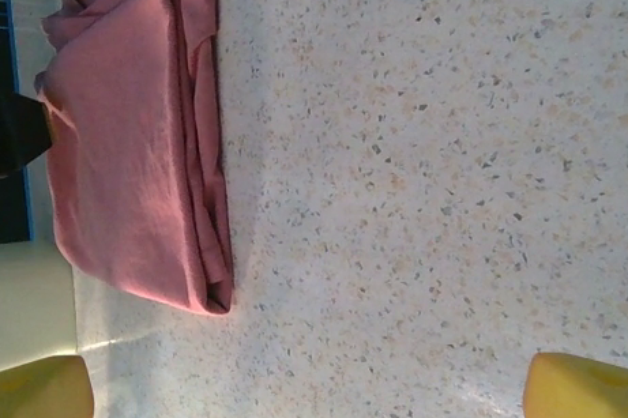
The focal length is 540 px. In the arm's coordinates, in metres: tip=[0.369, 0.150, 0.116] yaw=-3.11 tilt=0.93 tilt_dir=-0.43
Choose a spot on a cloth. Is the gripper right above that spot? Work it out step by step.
Cloth: at (128, 90)
Spot straight below the gripper: (573, 275)
Gap right in the image ≈ -0.283 m
Gap up in the image ≈ 0.073 m
Image right, in the arm's axes = (cos(yaw), sin(yaw)) = (cos(-3.11), sin(-3.11)) = (-1.000, -0.032)
Image up, in the arm's axes = (-sin(yaw), cos(yaw)) = (0.032, -1.000)
Move = gap right × image right + gap up × image up = -0.283 × (-1.000, -0.032) + 0.073 × (0.032, -1.000) = (0.285, -0.064) m
Target = tip + move = (0.369, 0.150) + (0.285, -0.064) = (0.654, 0.086) m
Length of the move = √(0.285² + (-0.064)²) = 0.292 m
Lined up (within 0.02 m)? 0.292 ≥ 0.02, so no
